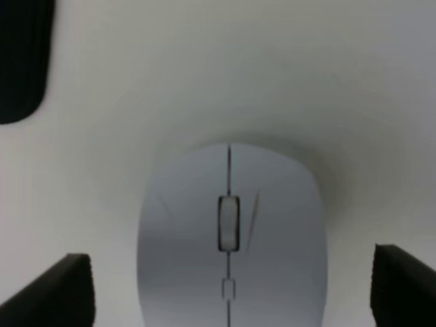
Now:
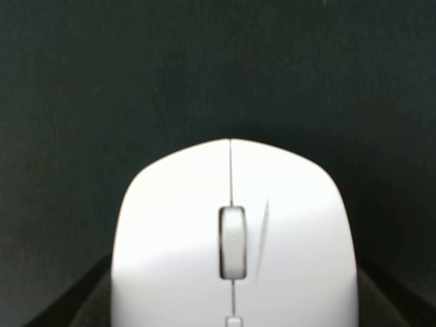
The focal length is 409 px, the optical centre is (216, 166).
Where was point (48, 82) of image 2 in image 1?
out of view
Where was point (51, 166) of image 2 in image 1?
out of view
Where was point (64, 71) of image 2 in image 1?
out of view
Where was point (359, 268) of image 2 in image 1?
on the gripper
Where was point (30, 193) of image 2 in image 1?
out of view
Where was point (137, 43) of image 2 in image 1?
out of view
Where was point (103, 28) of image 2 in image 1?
out of view
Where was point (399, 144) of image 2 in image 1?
out of view
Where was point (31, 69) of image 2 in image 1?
out of view
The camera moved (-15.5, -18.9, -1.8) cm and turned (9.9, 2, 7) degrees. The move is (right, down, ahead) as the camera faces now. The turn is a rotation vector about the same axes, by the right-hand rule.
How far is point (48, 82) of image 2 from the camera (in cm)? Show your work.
Same point in image 1: out of view, so can't triangulate
Estimated depth ≈ 11.0 cm
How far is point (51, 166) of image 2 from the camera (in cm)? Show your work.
Same point in image 1: out of view, so can't triangulate
Estimated depth ≈ 11.4 cm
